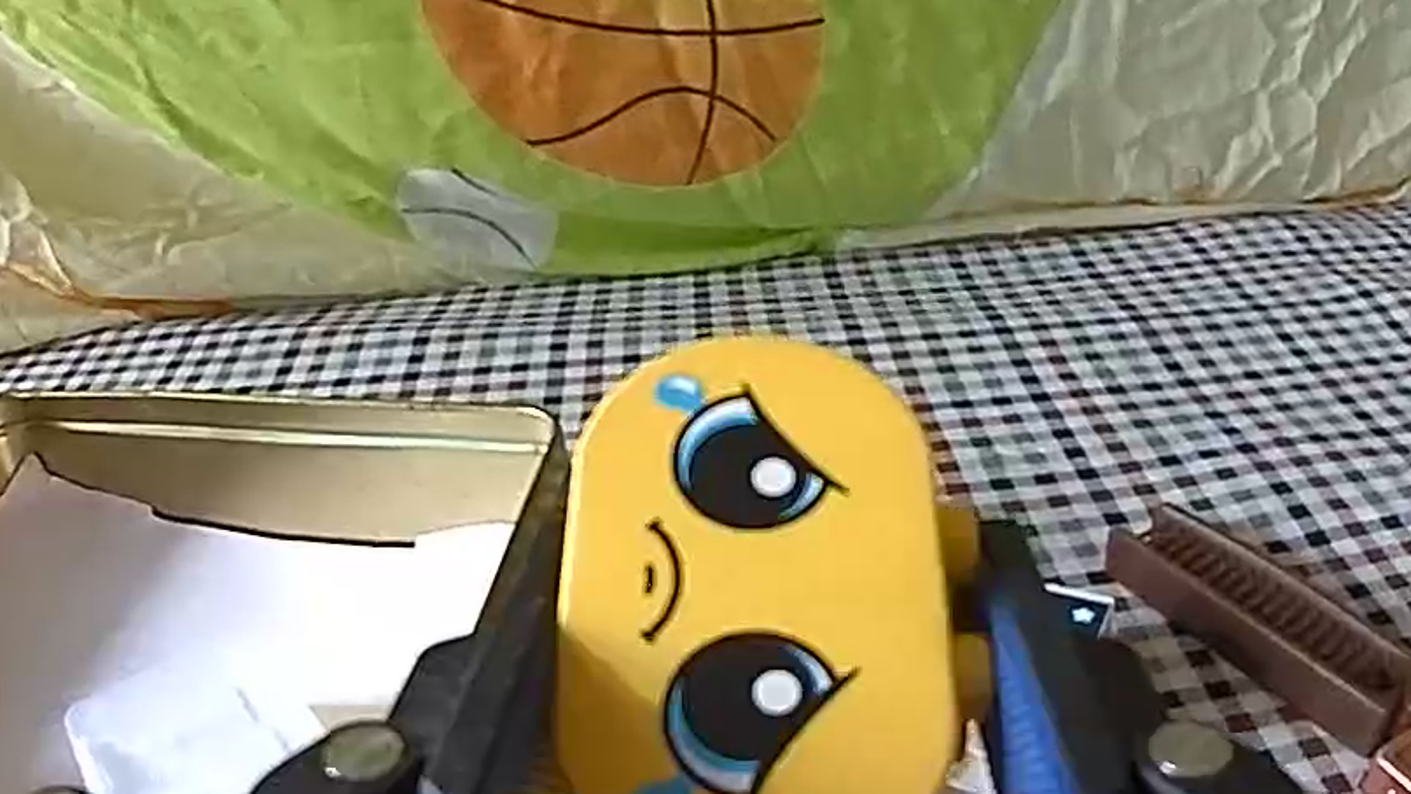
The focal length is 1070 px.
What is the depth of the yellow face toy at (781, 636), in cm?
10.0
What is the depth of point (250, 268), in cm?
42.1
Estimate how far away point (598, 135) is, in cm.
40.4
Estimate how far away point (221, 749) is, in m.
0.180
